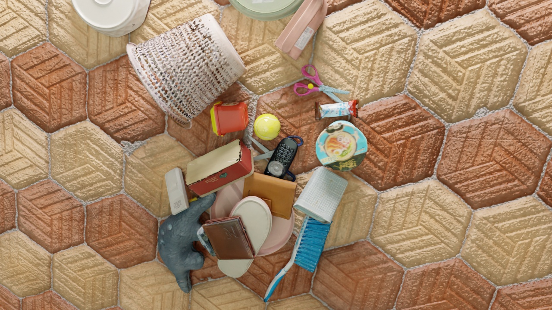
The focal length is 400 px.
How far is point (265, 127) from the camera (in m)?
0.93
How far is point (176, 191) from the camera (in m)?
1.02
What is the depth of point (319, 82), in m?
0.93
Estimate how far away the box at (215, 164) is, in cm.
98.4
